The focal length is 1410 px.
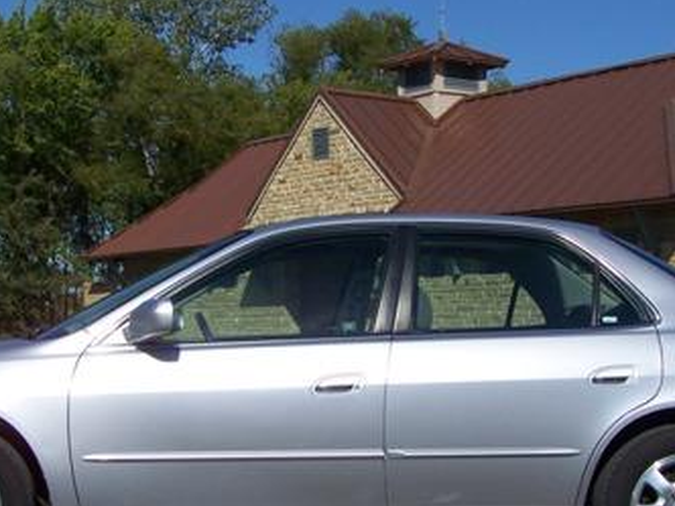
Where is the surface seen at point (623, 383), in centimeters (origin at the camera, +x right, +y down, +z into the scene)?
(126, 57, 622)

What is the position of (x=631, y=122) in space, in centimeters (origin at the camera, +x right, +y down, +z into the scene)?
(540, -239, 2603)

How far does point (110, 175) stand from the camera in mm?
40782

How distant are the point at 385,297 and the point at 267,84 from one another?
58532 millimetres

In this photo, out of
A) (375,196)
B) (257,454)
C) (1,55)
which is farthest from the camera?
(1,55)

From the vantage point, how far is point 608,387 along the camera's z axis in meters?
6.20

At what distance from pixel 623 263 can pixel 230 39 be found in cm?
5637

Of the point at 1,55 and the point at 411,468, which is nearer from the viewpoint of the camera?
the point at 411,468

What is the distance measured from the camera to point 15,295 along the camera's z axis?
38124 millimetres

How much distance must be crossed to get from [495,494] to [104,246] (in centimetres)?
3121

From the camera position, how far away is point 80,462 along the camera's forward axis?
6036mm

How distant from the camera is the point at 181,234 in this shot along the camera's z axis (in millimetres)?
34032

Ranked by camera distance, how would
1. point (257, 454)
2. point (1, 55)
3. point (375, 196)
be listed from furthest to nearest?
point (1, 55) → point (375, 196) → point (257, 454)

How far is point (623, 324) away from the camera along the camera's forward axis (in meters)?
6.45

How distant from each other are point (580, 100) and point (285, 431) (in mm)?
22996

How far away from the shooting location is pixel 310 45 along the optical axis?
2611 inches

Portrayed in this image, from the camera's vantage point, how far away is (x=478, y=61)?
32.3 meters

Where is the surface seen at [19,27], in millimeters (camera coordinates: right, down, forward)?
(-9393, -6660, 41644)

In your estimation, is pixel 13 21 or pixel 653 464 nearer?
pixel 653 464

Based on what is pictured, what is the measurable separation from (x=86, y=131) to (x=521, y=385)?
36536mm

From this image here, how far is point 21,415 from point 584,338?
2.51m

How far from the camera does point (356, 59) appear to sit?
67.5m

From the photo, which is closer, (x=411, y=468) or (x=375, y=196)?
(x=411, y=468)
